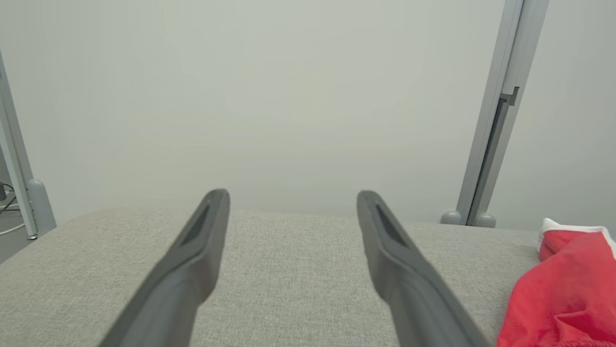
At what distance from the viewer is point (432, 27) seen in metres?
0.586

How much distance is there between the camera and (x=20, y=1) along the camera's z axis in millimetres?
633

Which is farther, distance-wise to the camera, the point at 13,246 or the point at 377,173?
the point at 13,246

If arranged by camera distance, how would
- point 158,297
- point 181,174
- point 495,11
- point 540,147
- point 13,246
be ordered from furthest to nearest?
point 13,246
point 181,174
point 540,147
point 495,11
point 158,297

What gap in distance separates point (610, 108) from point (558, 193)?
0.181 meters

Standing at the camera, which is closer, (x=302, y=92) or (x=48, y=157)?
(x=302, y=92)

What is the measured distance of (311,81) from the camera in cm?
64.2

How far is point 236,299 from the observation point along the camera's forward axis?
0.933 feet

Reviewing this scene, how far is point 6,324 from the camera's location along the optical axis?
0.837 feet

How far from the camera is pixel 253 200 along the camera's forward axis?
752 mm

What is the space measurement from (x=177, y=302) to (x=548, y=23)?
2.357 ft

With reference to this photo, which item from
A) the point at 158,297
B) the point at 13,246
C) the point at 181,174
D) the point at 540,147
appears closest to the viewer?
the point at 158,297

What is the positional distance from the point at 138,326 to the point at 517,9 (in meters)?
0.705

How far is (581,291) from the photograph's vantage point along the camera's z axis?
0.776ft

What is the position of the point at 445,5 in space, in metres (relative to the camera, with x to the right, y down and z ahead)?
(0.234, -0.285, 0.571)

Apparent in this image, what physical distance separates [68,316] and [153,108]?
513 mm

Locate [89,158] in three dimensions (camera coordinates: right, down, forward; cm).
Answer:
(-50.1, -3.4, 75.6)

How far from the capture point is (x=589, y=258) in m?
0.254

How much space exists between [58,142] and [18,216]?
571 millimetres

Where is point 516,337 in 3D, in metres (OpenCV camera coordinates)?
(0.146, 0.115, 0.230)

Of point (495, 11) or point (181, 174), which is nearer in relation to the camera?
point (495, 11)

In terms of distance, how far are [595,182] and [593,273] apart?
55.5cm

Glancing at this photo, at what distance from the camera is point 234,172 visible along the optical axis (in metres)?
0.731
